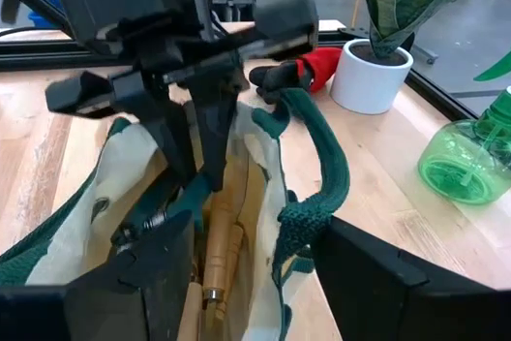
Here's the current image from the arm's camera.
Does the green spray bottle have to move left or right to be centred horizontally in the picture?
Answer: left
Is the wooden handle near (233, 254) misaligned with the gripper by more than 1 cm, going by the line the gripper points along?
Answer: yes
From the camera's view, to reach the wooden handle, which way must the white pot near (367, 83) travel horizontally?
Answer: left
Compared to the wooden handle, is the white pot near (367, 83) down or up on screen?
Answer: up
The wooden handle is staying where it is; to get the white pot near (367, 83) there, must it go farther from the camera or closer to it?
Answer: closer
